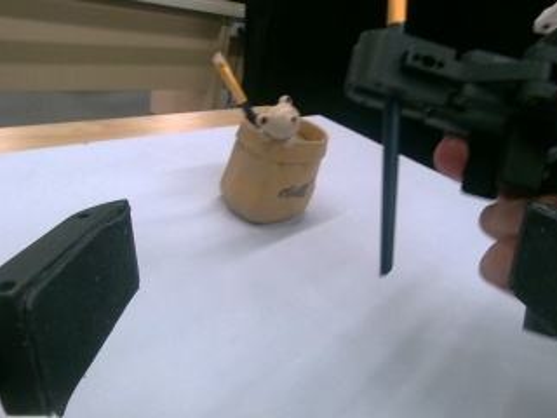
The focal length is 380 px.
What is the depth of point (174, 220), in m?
0.303
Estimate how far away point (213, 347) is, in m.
0.211
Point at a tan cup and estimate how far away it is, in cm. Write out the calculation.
Position in the image: (268, 176)
Edge pixels: (231, 155), (313, 183)
Size in the image = sqrt((313 - 231)^2 + (183 - 155)^2) = 87 px
Physical size ≈ 7.5 cm
Distance from the camera = focal length * physical size / size in the image = 380 * 7.5 / 87 = 32.8 cm
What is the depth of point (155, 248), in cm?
27.0
